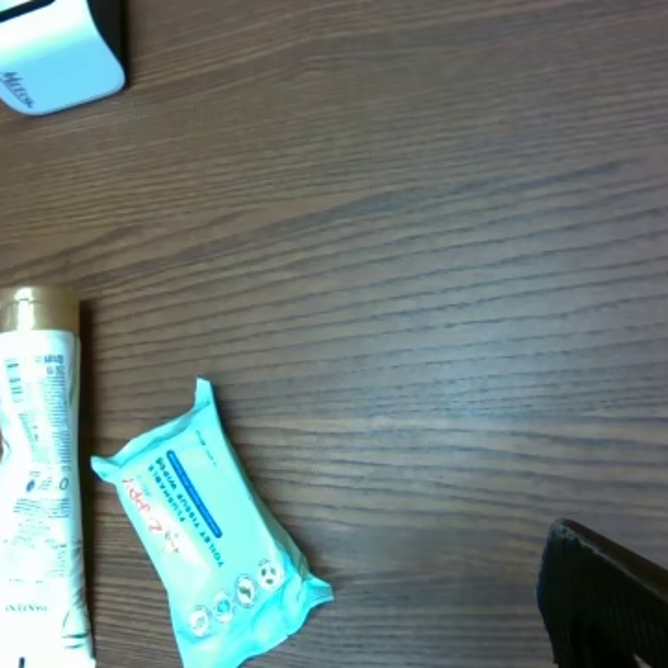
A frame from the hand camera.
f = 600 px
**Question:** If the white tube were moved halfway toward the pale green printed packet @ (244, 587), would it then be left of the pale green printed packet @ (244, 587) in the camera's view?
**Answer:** yes

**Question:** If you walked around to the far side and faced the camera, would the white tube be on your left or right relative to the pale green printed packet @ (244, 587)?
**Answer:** right

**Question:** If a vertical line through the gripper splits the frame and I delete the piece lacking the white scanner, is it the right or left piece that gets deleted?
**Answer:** right

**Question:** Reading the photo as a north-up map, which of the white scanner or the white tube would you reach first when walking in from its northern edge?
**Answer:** the white scanner

